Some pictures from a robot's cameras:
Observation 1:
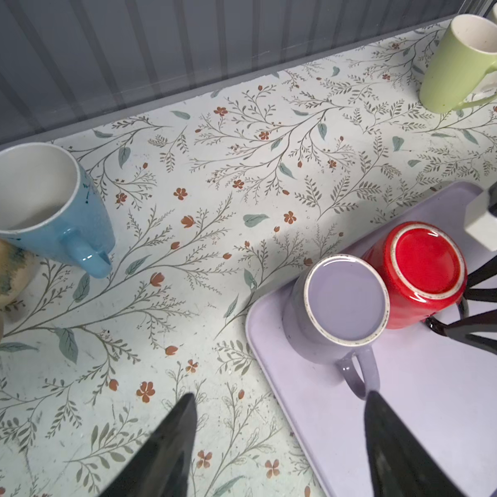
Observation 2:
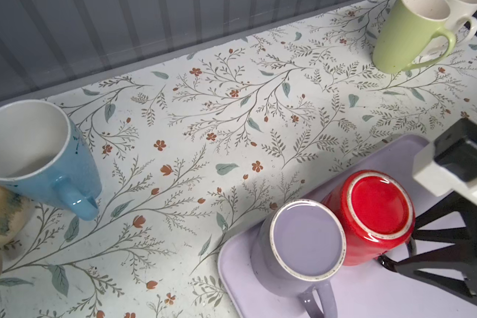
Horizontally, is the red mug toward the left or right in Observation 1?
Right.
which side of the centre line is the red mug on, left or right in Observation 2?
Right.
